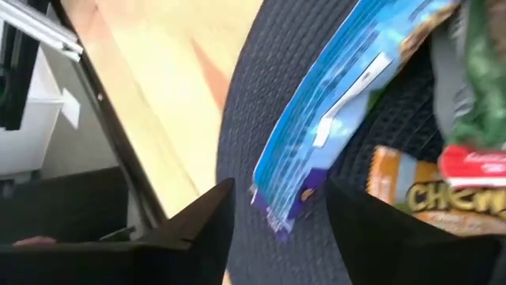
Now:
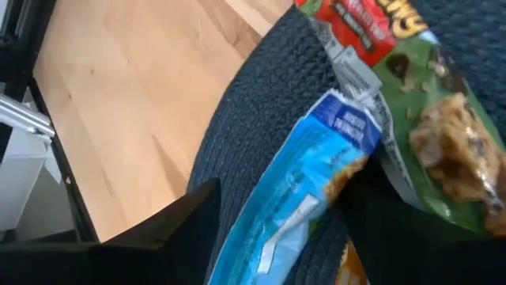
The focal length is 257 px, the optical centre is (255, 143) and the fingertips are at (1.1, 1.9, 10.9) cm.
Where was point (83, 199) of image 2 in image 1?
[117, 115]
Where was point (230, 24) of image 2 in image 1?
out of view
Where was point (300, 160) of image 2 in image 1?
[372, 21]
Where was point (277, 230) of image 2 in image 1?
[339, 98]
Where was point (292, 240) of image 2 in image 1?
[353, 110]
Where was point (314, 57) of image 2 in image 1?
out of view
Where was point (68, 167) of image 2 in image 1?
[99, 83]
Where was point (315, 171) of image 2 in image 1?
[391, 27]
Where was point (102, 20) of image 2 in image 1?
out of view
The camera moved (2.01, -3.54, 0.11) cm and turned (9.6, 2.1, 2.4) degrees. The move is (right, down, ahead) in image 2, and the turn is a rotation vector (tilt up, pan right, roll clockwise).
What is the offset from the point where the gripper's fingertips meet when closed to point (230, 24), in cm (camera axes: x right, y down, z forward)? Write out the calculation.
Same point in image 1: out of view, so can't triangulate
Depth ≈ 14.9 cm
Right of the camera = (x − centre x) × depth ÷ focal length = (230 − 255) × 14.9 ÷ 257 = -1.4 cm
Down from the camera = (y − centre y) × depth ÷ focal length = (24 − 143) × 14.9 ÷ 257 = -6.9 cm
From the fingertips = (right, down, depth) − fingertips = (-1.4, -6.9, 14.9) − (1.1, 1.9, 10.9) = (-2.5, -8.8, 4.0) cm
Would the fingertips close on that exact spot? no
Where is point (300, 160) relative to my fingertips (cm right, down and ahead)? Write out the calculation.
Same point in image 1: (372, 21)
Lens distortion: small
Corrected for the turn = (372, 21) rotated by (-9.6, -2.1, -2.4) degrees = (350, 68)
Shift in y = 68 − 160 = -92 px
Pixels from centre = 68 − 143 = -75 px
Depth = (focal length × move down − pixels from centre × move ahead) ÷ shift = (257 × (-3.54) − (-75) × 0.11) ÷ (-92) = (-909.78 − (-8.25)) ÷ (-92) = -901.53 ÷ (-92) = 9.8 cm
Right of the camera = (x − centre x) × depth ÷ focal length = (300 − 255) × 9.8 ÷ 257 = 1.7 cm
Down from the camera = (y − centre y) × depth ÷ focal length = (160 − 143) × 9.8 ÷ 257 = 0.6 cm
From the fingertips = (right, down, depth) − fingertips = (1.7, 0.6, 9.8) − (1.1, 1.9, 10.9) = (0.6, -1.3, -1.1) cm
Would the fingertips close on that exact spot? maybe
